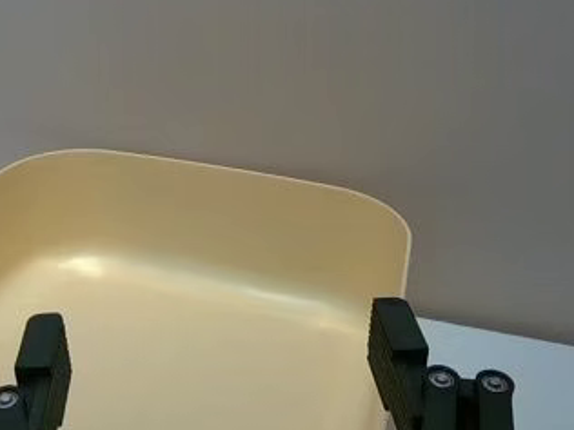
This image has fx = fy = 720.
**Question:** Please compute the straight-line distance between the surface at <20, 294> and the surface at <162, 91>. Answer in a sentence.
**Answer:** The distance of the surface at <20, 294> from the surface at <162, 91> is about 15.6 cm.

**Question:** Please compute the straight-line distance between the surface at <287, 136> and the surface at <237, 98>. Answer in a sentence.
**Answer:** The distance of the surface at <287, 136> from the surface at <237, 98> is about 3.9 cm.

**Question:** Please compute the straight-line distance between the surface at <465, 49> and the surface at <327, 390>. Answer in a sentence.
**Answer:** The distance of the surface at <465, 49> from the surface at <327, 390> is about 20.0 cm.

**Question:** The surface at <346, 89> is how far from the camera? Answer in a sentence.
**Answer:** The z-distance from the camera to the surface at <346, 89> is 41.5 cm.

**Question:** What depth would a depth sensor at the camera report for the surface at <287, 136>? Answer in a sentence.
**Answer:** The picture puts the surface at <287, 136> at a depth of 43.6 cm.

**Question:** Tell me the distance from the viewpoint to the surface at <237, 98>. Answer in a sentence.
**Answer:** The camera sees the surface at <237, 98> at a depth of 43.0 cm.

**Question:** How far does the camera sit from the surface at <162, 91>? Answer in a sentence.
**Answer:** The distance between the lens and the surface at <162, 91> is 43.7 cm.

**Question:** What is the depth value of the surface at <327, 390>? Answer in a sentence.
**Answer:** The surface at <327, 390> appears at a camera distance of 40.0 cm.

